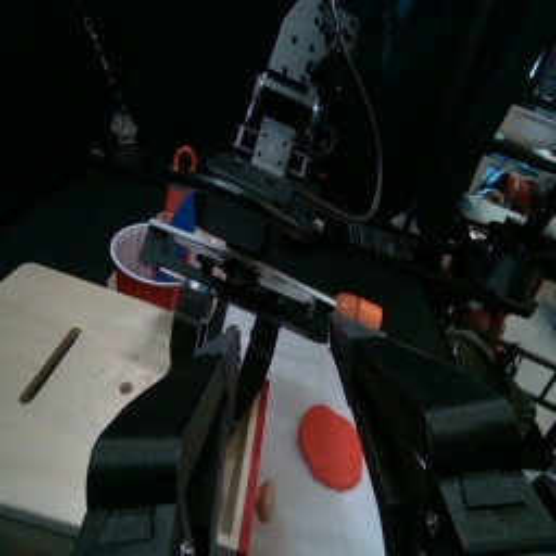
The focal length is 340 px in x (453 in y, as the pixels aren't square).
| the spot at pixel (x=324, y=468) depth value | 11.8 in. |
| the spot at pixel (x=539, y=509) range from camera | 2.6 in. |
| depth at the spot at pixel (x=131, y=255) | 12.7 in. |
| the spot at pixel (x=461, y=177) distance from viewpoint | 27.8 in. |
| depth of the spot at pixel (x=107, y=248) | 17.7 in. |
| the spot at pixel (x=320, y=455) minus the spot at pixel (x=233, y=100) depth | -15.7 in. |
